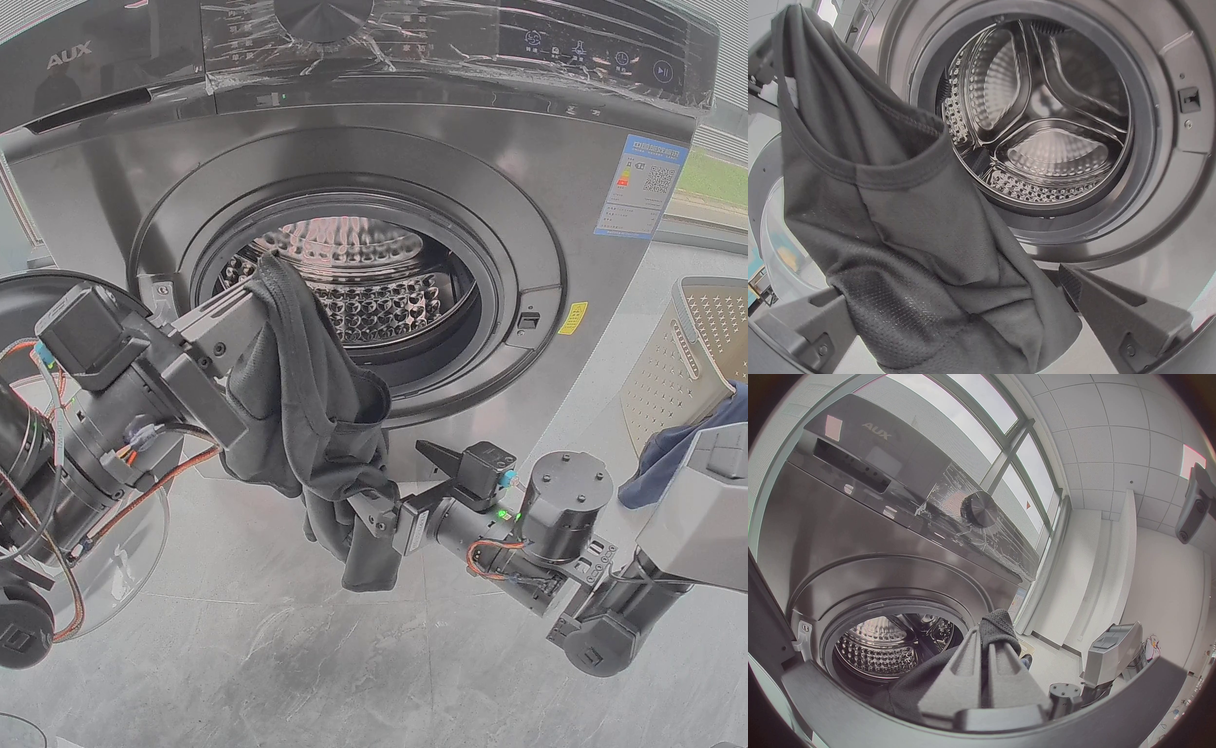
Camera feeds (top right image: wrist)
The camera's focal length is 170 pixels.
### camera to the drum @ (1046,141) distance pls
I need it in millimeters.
468 mm

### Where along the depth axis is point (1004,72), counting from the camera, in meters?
0.410 m

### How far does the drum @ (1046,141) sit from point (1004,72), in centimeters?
22.6 cm

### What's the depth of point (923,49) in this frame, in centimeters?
16.6 cm

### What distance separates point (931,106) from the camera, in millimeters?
256 mm

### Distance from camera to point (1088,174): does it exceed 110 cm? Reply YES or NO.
NO

